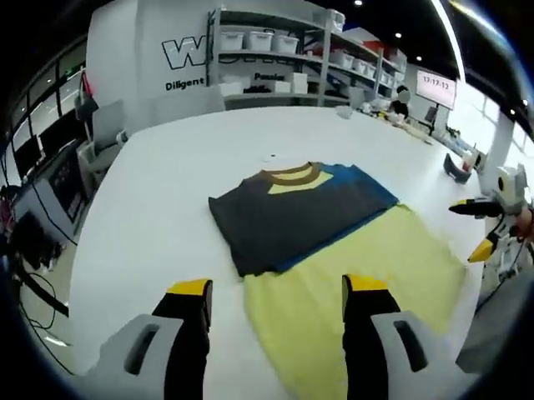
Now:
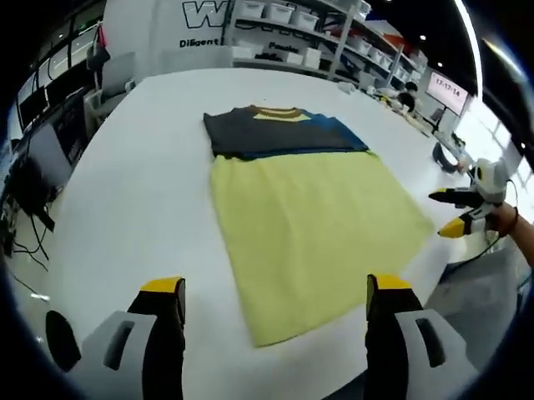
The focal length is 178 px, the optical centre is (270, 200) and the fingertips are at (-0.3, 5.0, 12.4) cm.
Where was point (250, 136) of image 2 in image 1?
[275, 230]
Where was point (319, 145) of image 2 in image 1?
[353, 219]
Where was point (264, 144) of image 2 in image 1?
[294, 241]
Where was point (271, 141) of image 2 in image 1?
[300, 232]
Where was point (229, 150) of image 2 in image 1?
[257, 266]
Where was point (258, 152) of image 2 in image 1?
[291, 259]
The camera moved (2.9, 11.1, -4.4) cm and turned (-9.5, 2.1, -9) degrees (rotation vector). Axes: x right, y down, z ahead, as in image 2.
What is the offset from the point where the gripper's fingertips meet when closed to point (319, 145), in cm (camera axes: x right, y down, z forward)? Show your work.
Same point in image 1: (353, 219)
Lens distortion: too large to triangulate
Depth ≈ 31.4 cm
Right of the camera ≈ 9.2 cm
Down from the camera ≈ -10.3 cm
From the fingertips = (right, down, depth) − fingertips = (9.2, -10.3, 31.4) − (-0.3, 5.0, 12.4) = (9.5, -15.3, 19.0) cm
Between the fingers? no
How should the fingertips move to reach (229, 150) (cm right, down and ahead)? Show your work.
Same point in image 1: (257, 266)
Lens distortion: small
Corrected for the turn = (257, 266) rotated by (9.5, -2.1, 9) degrees = (244, 231)
Shift in y = 231 − 150 = 81 px
Pixels from centre = 231 − 200 = 31 px
Depth = (focal length × move down − pixels from centre × move ahead) / shift = (178 × 11.1 − 31 × (-4.4)) / 81 = (1975.8 − (-136.4)) / 81 = 2112.2 / 81 = 26.1 cm
Right of the camera ≈ -6.5 cm
Down from the camera ≈ -7.7 cm
From the fingertips = (right, down, depth) − fingertips = (-6.5, -7.7, 26.1) − (-0.3, 5.0, 12.4) = (-6.2, -12.7, 13.7) cm
Between the fingers? no
